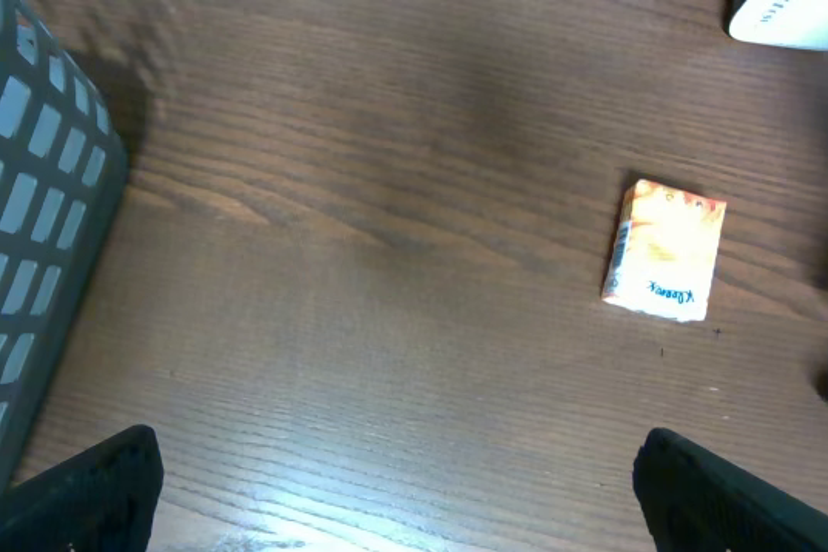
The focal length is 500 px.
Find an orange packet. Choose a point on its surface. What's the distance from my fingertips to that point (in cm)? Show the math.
Where the fingertips would meet: pixel (391, 456), depth ≈ 9.5 cm
Orange packet: pixel (665, 250), depth ≈ 29.4 cm
Forward = object depth − fingertip depth = 29.4 − 9.5 = 19.9 cm
Right of the fingertips ≈ 15.9 cm
Down from the fingertips ≈ -5.1 cm
Straight-line distance = √(forward² + right² + down²) = √(19.9² + 15.9² + (-5.1)²) = 26.0 cm
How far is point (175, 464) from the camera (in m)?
0.304
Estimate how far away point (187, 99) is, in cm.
33.7
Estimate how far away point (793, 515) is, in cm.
6.2
